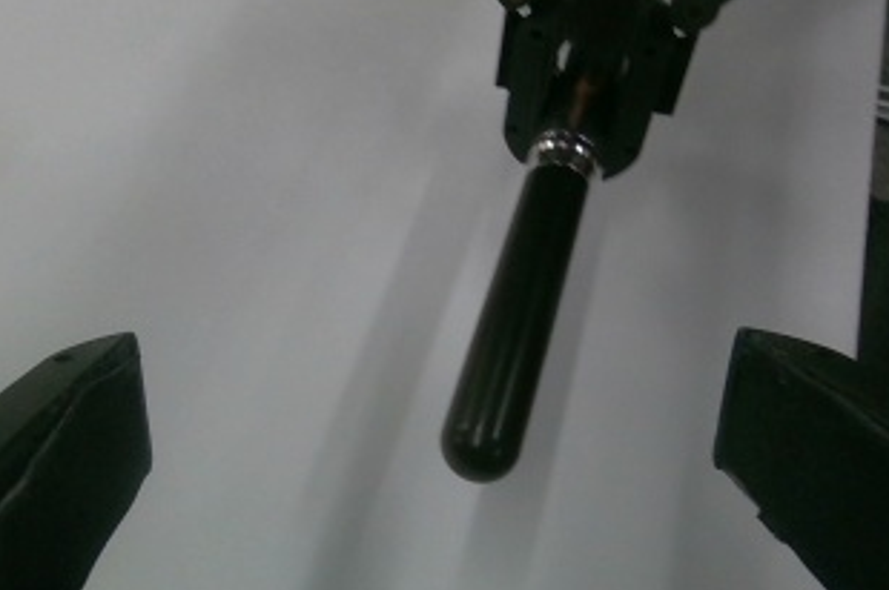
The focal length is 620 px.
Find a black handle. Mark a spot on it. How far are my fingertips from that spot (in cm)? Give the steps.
Where the fingertips would meet: at (423, 356), depth ≈ 11.4 cm
Black handle: at (497, 382), depth ≈ 13.0 cm
Forward = object depth - fingertip depth = 13.0 - 11.4 = 1.6 cm
Right of the fingertips ≈ 1.7 cm
Down from the fingertips ≈ 0.7 cm
Distance = √(forward² + right² + down²) = √(1.6² + 1.7² + 0.7²) = 2.4 cm
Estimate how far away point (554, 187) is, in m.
0.156
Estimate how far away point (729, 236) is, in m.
0.210
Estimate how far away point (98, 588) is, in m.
0.165
